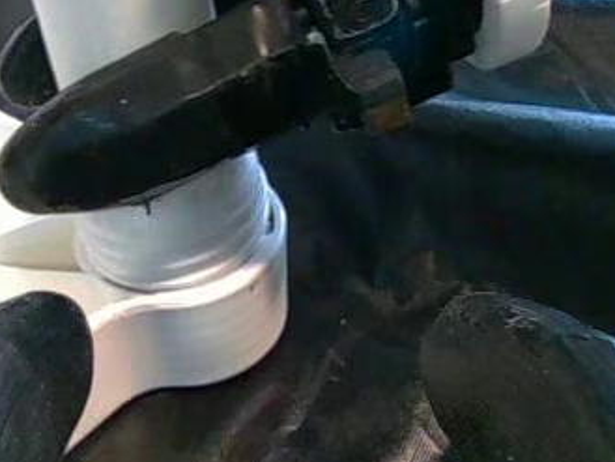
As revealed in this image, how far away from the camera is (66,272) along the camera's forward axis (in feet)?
0.663

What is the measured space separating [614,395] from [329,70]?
0.081 metres

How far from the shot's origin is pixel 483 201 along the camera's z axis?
246 millimetres

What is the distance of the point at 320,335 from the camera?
0.215m

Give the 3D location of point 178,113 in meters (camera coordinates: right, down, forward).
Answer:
(-0.023, -0.021, 0.133)

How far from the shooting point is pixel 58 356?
8.5 centimetres

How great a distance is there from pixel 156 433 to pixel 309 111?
0.100 metres

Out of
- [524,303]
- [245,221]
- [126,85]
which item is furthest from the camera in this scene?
[245,221]

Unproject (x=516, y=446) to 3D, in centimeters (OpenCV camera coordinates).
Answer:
(2.2, 2.3, 8.3)

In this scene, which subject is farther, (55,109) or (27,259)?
(27,259)

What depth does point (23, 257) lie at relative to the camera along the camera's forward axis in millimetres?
205

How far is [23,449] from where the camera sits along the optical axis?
71 mm

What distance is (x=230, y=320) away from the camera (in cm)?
19.3

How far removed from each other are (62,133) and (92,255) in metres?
0.064

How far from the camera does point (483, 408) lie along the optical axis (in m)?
0.092

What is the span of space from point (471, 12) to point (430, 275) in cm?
10.1

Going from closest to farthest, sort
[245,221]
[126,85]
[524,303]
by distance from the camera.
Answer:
1. [524,303]
2. [126,85]
3. [245,221]

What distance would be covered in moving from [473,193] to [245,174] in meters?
0.091

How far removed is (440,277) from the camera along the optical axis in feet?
0.746

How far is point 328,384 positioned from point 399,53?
0.095 meters

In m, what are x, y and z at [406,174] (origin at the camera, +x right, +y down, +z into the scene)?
(0.031, -0.018, 0.256)

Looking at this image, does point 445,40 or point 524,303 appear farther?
point 445,40
